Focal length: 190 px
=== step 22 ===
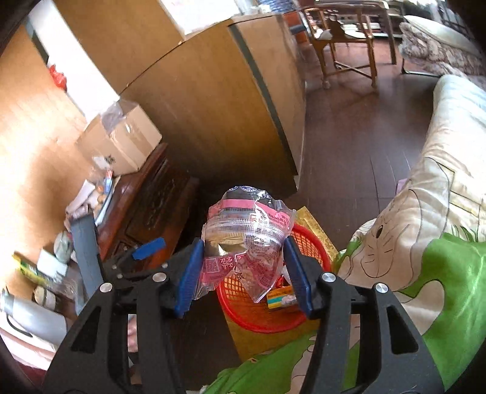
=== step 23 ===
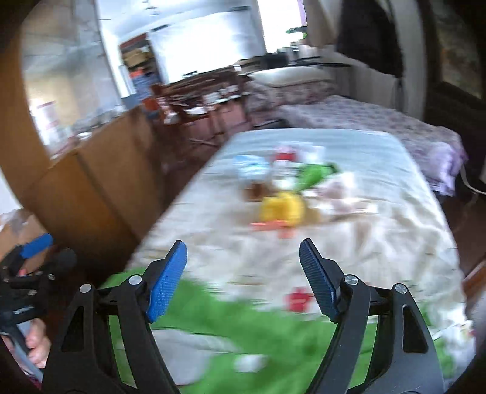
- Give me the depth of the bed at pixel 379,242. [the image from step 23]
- Around 18.7 centimetres.
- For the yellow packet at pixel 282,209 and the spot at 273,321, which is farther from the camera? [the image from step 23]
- The yellow packet at pixel 282,209.
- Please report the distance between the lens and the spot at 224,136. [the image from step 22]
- Around 64.1 centimetres.
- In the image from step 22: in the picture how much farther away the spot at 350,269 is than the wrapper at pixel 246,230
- Around 8.7 centimetres.
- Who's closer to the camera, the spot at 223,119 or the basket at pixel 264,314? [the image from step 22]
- The basket at pixel 264,314.
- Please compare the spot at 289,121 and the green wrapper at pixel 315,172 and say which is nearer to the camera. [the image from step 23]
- The green wrapper at pixel 315,172.
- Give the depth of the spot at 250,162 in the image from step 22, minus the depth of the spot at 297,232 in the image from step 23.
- 48.0 centimetres.
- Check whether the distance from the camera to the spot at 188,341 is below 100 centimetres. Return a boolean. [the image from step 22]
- True
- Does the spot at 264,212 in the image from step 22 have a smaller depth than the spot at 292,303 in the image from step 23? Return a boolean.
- True
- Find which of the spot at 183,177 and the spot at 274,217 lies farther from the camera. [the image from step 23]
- The spot at 183,177.
